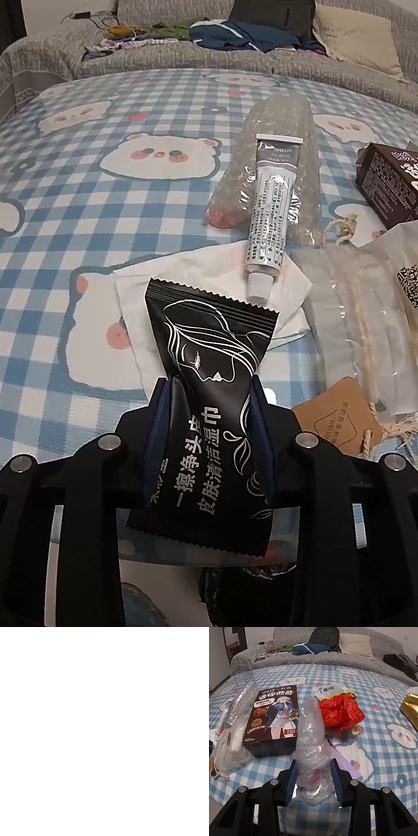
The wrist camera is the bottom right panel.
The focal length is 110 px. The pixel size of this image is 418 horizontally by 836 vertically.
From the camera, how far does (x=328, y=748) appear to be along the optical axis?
0.118 m

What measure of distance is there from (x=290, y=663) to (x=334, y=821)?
3.409 ft

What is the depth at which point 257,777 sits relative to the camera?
5.75 inches

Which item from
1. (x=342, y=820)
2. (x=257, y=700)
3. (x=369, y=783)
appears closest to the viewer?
(x=342, y=820)

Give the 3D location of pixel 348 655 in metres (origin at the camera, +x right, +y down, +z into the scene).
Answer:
(0.368, -0.818, 0.900)

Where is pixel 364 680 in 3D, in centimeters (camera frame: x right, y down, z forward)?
(20.4, -20.7, 36.7)

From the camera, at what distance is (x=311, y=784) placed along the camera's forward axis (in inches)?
4.33

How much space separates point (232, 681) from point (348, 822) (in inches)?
28.24

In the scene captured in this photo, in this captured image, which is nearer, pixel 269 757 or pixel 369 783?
pixel 369 783

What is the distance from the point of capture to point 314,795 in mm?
126

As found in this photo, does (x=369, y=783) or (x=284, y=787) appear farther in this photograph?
(x=369, y=783)

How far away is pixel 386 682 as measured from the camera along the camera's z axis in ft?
1.255

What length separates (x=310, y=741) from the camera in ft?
0.361

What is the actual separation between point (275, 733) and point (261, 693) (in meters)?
0.128

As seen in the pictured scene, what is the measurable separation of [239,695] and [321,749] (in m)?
0.261

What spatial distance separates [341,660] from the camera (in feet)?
2.485

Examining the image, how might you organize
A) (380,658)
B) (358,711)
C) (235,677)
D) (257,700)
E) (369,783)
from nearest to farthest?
(369,783)
(358,711)
(257,700)
(235,677)
(380,658)

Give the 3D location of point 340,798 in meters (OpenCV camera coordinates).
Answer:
(0.019, 0.047, 0.064)

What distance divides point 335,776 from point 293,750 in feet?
0.310

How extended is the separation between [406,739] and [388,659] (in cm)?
139.8

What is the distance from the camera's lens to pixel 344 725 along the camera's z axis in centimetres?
16.9

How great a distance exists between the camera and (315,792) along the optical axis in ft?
0.414

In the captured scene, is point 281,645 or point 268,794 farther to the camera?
point 281,645
